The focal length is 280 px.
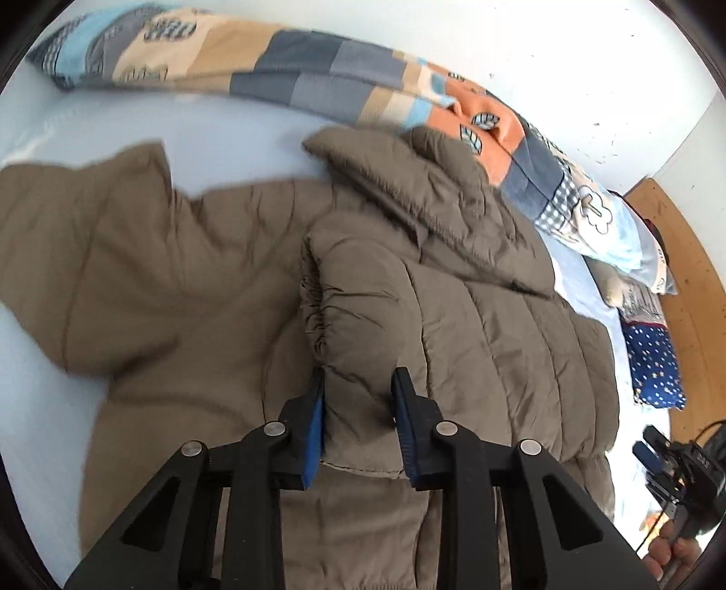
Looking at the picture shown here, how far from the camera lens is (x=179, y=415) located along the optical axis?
110mm

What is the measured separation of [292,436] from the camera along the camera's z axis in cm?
7.5

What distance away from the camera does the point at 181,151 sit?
0.247m

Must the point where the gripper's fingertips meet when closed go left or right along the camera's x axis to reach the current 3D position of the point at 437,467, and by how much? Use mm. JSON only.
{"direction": "right", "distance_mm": 21}

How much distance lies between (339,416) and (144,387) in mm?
105

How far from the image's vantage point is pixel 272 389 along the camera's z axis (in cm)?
13.9

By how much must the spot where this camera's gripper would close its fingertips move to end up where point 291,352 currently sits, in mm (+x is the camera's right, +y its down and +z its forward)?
(-39, -7, 24)

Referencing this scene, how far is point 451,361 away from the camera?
169 millimetres

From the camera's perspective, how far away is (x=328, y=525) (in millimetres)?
111

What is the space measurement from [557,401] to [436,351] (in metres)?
0.135

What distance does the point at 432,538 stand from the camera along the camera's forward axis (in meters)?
0.124

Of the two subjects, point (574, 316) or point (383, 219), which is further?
point (574, 316)

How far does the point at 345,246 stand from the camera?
0.155 meters

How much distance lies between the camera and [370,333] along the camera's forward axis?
4.88 inches

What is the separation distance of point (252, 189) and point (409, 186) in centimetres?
14.4

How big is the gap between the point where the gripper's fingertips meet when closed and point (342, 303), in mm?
36

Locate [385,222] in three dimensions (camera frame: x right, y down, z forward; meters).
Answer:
(0.022, -0.074, 0.249)

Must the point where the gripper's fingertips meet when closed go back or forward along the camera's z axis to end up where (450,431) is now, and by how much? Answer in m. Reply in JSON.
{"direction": "back", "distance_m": 0.058}

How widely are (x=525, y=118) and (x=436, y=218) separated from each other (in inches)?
35.42

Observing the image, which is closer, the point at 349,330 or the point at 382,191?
the point at 349,330

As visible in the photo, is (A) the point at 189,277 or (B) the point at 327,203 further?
(B) the point at 327,203

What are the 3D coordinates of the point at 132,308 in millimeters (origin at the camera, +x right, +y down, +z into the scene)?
(-122, 3, 112)

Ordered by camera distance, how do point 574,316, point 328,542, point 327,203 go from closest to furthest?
point 328,542 → point 327,203 → point 574,316

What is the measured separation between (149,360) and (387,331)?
0.126m

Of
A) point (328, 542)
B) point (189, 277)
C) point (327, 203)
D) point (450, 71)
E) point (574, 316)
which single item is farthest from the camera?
point (450, 71)

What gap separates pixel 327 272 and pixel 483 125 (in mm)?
447

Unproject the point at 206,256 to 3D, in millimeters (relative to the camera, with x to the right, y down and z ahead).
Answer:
(-101, -30, 160)
